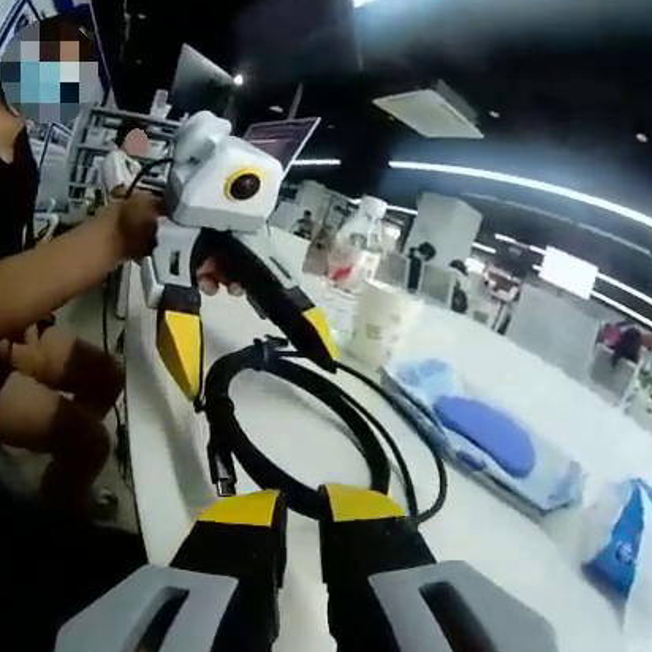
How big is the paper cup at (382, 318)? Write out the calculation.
Real size ~ 8.7 cm
Opposite edges: (362, 360), (398, 288)
Size in pixels = sqrt((398 - 362)**2 + (360 - 288)**2) = 80 px
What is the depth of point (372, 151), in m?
4.816
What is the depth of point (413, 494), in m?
0.175
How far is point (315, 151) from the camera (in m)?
5.177
